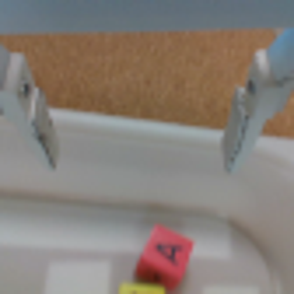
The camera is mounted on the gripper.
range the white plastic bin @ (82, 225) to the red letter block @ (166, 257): 84mm
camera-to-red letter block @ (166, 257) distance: 280mm
